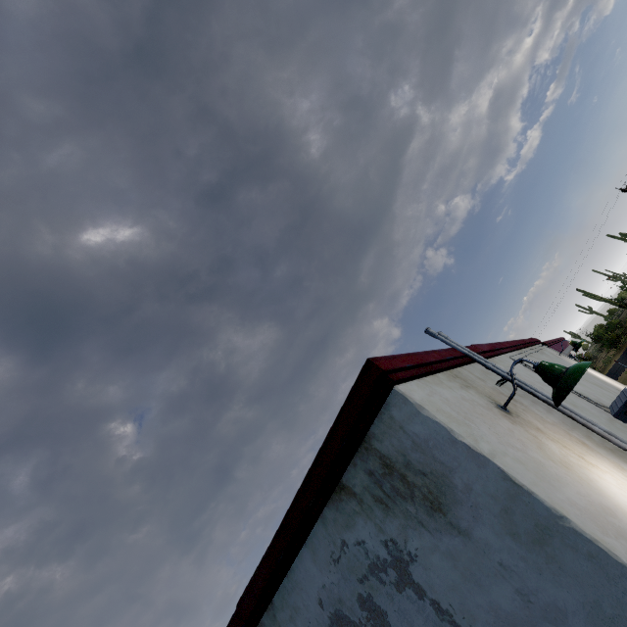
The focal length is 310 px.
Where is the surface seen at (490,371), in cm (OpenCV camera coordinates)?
(228, 75, 404)

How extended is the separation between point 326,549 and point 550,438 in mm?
2155

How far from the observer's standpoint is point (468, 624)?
1.98m

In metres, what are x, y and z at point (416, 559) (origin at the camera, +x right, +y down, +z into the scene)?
(0.73, 1.73, 2.21)

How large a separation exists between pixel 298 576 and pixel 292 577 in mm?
89

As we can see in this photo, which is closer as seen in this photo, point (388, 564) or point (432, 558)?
point (432, 558)

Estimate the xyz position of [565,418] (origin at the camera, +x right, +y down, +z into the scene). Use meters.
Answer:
(2.79, 1.16, 3.46)

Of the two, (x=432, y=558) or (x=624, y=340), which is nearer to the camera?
(x=432, y=558)

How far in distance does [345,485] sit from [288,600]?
1.43 metres

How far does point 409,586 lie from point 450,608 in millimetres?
282

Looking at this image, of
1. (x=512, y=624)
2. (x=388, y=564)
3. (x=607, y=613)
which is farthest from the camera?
(x=388, y=564)

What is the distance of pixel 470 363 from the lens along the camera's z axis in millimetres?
3982

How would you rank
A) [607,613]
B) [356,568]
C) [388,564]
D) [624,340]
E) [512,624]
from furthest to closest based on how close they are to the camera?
[624,340] > [356,568] > [388,564] > [512,624] > [607,613]

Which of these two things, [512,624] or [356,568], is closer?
[512,624]

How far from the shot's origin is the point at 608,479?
7.90 ft

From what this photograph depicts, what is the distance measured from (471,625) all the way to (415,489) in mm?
799

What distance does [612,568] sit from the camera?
61.9 inches

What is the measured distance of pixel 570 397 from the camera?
4617 millimetres

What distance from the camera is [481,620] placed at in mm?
1934

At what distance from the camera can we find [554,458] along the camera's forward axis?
2350mm

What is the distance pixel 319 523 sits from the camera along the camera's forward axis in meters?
2.78

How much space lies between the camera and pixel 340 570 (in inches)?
103

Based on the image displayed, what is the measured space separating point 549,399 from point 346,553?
2766 millimetres
